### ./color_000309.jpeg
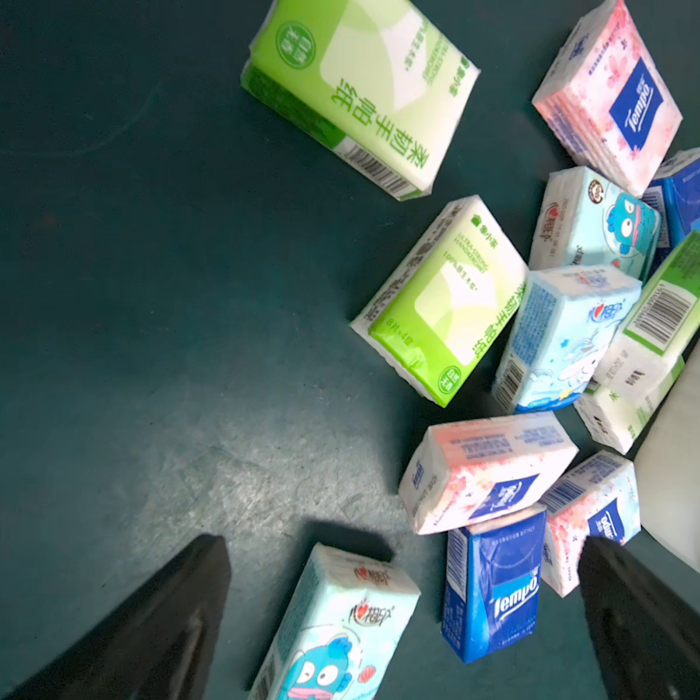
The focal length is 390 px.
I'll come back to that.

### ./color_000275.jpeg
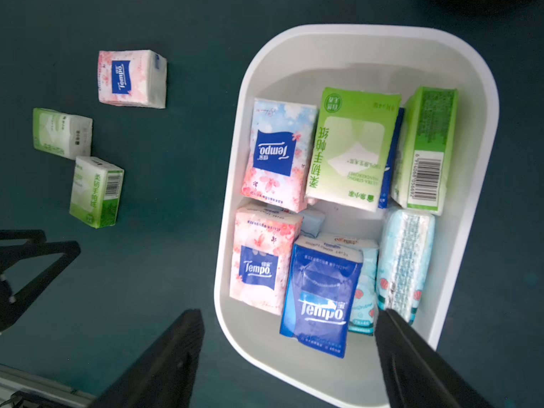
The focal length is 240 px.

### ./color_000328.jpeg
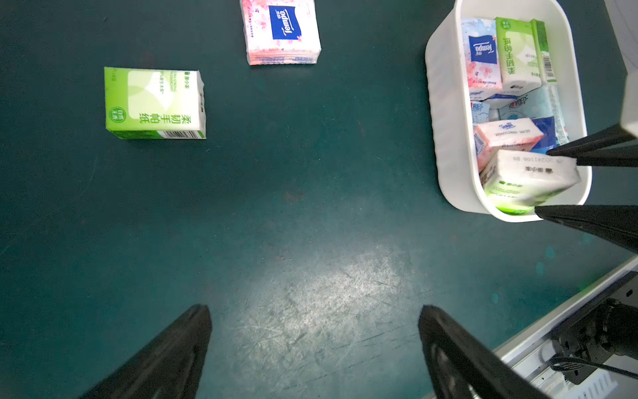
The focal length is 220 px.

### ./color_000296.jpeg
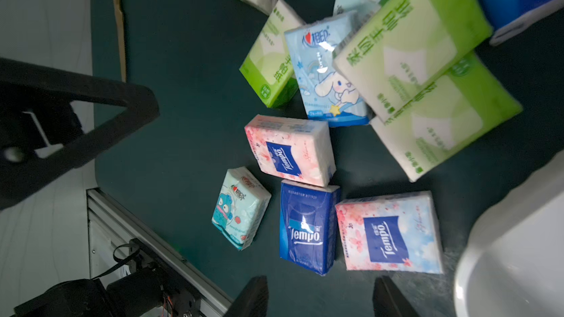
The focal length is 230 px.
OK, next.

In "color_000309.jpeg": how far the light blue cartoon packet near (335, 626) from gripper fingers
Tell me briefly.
9.9 cm.
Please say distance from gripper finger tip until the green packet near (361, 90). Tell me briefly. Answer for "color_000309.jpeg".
roughly 13.7 cm
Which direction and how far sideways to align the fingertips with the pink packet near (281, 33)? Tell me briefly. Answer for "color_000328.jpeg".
Close to 3.4 cm to the left.
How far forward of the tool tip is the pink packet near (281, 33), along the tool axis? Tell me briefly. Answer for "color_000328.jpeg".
About 19.6 cm, forward only.
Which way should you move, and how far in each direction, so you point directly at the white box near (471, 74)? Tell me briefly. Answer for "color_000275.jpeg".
I'd say 10.6 cm to the right and 8.2 cm up.
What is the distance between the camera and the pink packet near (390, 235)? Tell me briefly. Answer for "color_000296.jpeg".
Roughly 17.1 cm from the viewpoint.
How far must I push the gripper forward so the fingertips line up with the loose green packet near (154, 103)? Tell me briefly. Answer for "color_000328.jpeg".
Roughly 13.7 cm.
